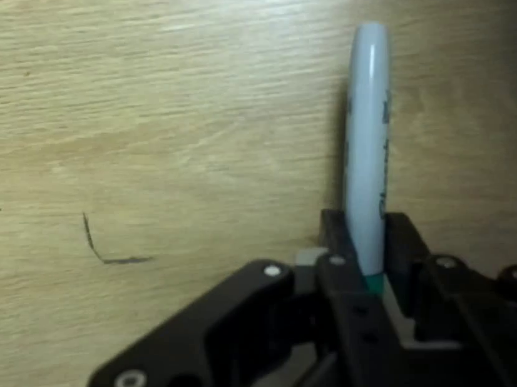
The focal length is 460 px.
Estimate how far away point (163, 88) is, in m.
0.212
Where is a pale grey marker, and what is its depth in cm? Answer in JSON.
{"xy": [369, 124], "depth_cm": 15.8}
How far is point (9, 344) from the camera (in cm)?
24.6
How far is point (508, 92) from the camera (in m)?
0.210
